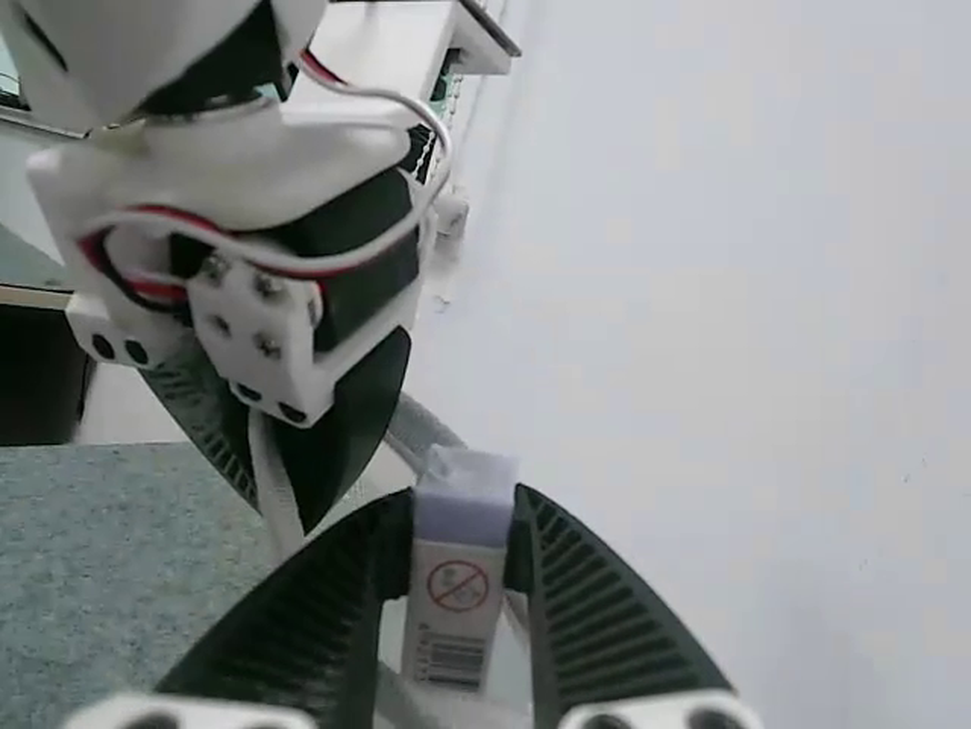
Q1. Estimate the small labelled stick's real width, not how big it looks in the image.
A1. about 16 millimetres

